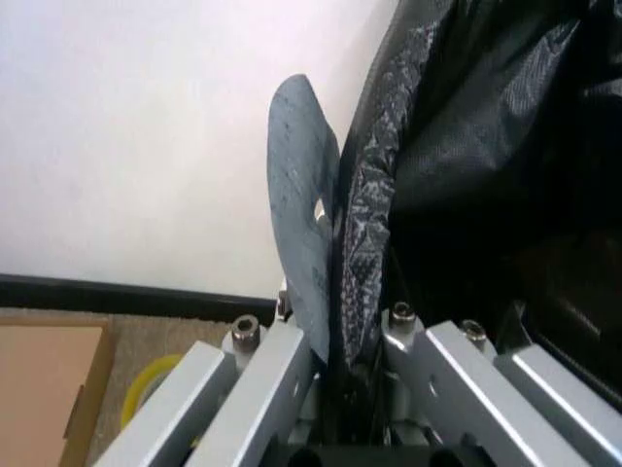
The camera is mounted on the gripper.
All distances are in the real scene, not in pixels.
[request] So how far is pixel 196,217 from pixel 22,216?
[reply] The Euclidean distance from pixel 196,217 to pixel 22,216 measures 22.4cm.
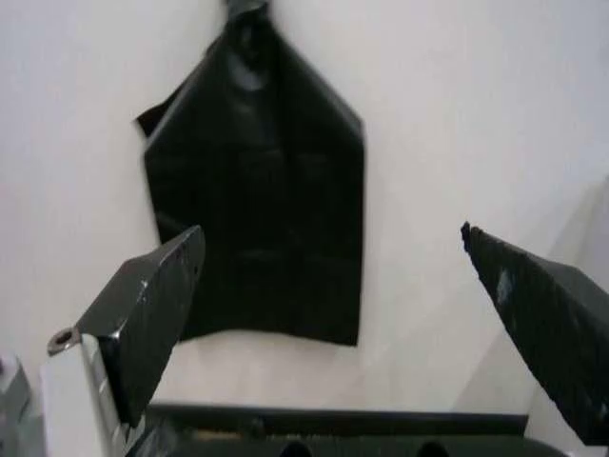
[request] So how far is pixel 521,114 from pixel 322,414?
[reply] The Euclidean distance from pixel 521,114 to pixel 322,414 measures 49.9cm.
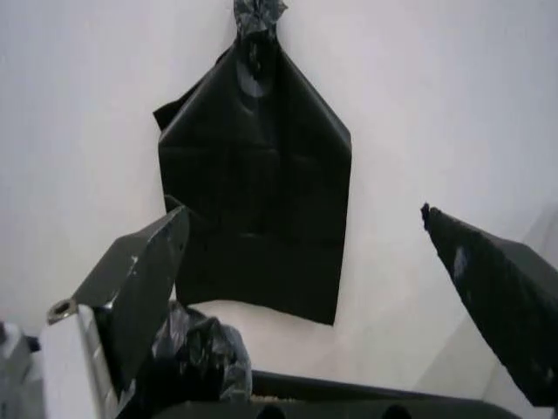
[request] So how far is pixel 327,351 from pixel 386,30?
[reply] The Euclidean distance from pixel 327,351 to pixel 386,30 measures 45.6cm.
